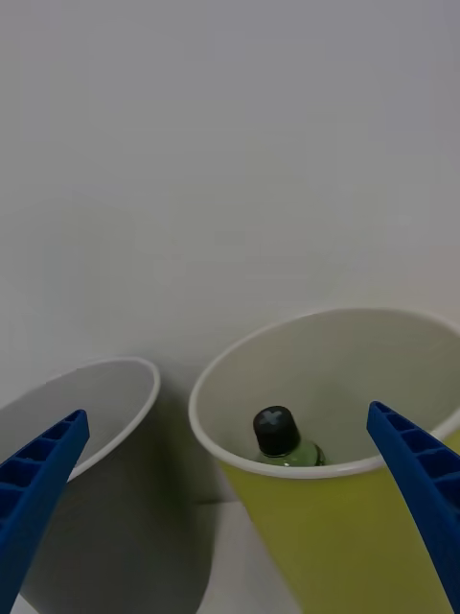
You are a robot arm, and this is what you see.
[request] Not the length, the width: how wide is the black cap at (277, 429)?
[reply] ~3 cm
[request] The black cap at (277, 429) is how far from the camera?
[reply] ~26 cm
